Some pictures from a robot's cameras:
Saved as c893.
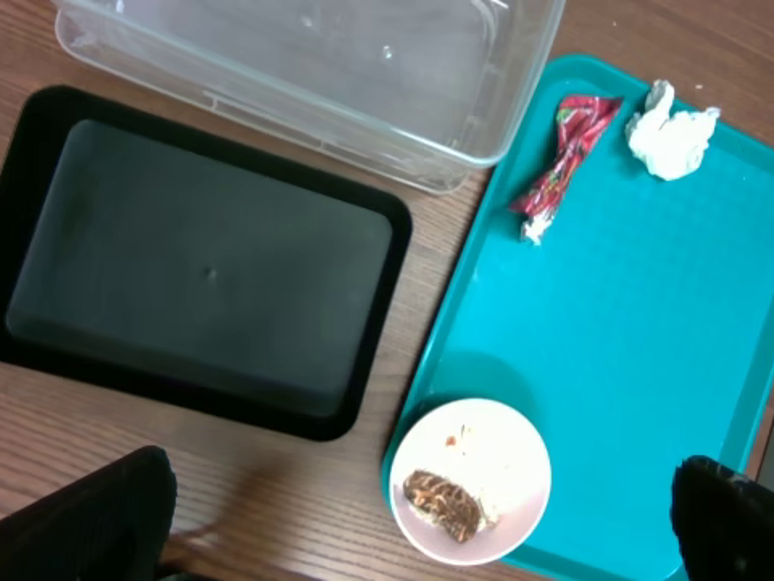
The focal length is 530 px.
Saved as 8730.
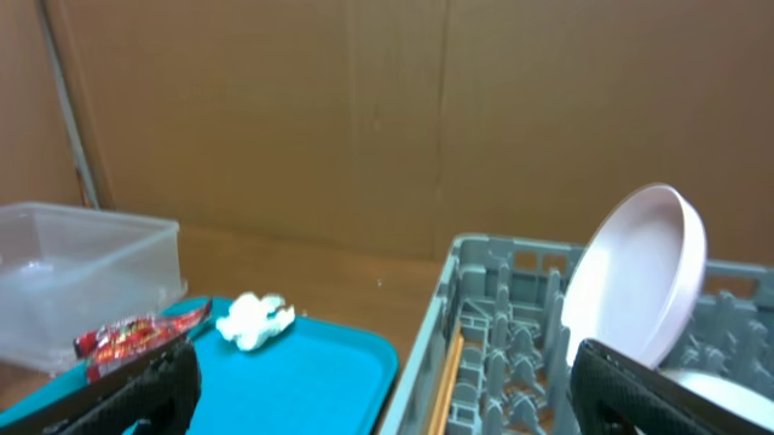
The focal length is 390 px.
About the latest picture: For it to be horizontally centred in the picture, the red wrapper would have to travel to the right.
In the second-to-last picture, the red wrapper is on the right.
